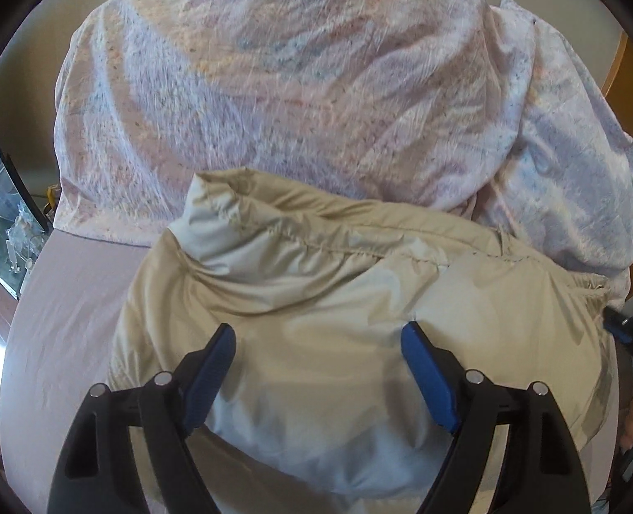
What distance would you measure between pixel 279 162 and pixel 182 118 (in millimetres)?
97

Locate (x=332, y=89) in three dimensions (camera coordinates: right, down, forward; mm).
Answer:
(11, -128, 163)

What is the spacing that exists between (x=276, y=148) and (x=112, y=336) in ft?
0.763

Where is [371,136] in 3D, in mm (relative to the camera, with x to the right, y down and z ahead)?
(44, -96, 184)

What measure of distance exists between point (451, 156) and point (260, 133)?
171 mm

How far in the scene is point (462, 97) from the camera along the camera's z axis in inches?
6.65

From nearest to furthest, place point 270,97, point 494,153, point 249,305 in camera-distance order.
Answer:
point 249,305
point 270,97
point 494,153

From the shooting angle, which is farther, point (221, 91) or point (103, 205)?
point (103, 205)

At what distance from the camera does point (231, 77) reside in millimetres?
149

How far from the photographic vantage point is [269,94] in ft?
0.522

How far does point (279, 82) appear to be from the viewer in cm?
15.6

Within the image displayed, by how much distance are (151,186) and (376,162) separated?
21.9 centimetres

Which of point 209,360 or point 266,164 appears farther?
point 266,164

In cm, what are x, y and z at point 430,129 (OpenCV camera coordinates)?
(9.9, -11.2, 18.6)

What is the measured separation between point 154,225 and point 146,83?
156mm

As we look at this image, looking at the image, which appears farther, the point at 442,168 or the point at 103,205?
the point at 103,205

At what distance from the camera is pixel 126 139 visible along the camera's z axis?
7.08 inches

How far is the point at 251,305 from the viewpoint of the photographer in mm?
137

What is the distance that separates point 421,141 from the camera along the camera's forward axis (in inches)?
7.53

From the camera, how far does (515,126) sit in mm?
179

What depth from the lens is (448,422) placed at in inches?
2.37

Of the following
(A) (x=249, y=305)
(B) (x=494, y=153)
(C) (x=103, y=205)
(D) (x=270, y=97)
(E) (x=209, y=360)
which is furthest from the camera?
(C) (x=103, y=205)

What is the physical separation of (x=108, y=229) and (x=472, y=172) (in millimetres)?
407
